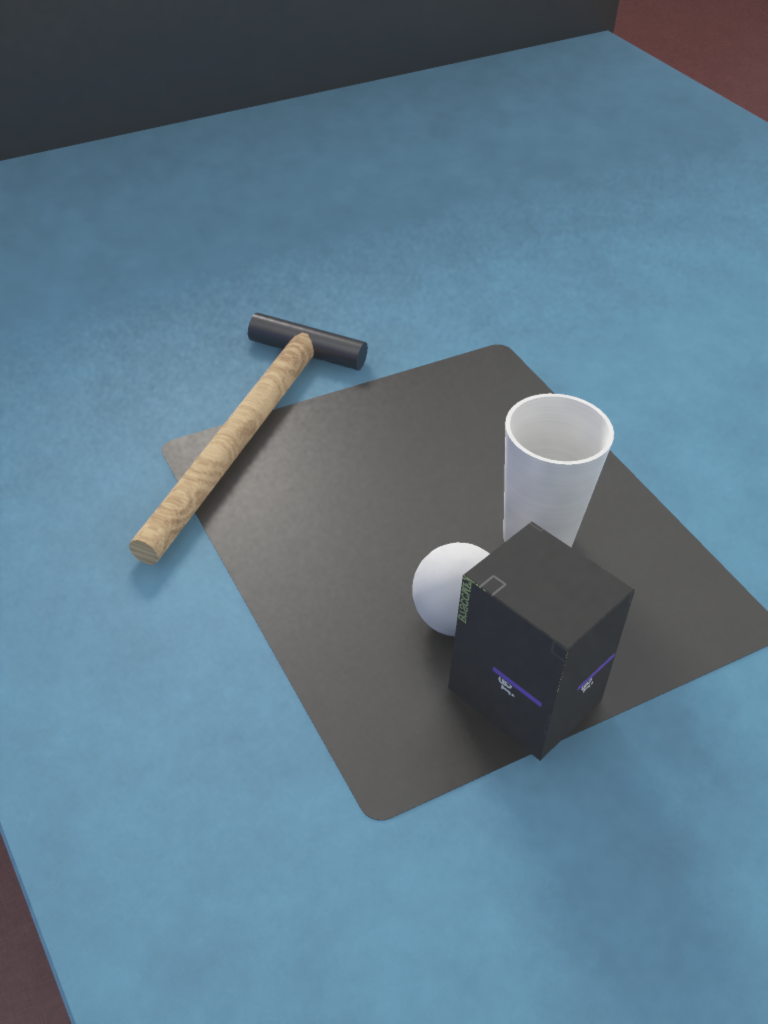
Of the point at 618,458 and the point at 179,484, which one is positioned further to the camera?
the point at 618,458

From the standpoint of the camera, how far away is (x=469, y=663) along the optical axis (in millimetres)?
721

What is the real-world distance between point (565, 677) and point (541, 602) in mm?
48

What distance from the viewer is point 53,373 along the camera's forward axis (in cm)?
98.9

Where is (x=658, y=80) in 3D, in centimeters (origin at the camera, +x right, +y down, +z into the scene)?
(37.1, -58.4, 148.2)

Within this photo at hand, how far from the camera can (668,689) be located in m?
0.765

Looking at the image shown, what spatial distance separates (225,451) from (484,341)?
0.297 m

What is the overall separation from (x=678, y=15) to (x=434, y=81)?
2.911 meters

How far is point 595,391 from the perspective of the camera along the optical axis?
999 millimetres

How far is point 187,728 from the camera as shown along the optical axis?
72.9cm

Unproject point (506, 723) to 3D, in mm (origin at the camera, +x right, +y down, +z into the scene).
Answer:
(81, 140, 726)

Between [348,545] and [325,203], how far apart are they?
1.716ft

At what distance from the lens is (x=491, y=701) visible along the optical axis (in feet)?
2.380

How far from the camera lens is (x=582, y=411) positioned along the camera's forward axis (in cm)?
80.7

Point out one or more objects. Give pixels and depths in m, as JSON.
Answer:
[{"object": "box", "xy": [536, 637], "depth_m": 0.652}]

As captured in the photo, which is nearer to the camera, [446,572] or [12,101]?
[446,572]

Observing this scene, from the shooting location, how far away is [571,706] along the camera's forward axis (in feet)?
2.313

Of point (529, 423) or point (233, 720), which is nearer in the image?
point (233, 720)
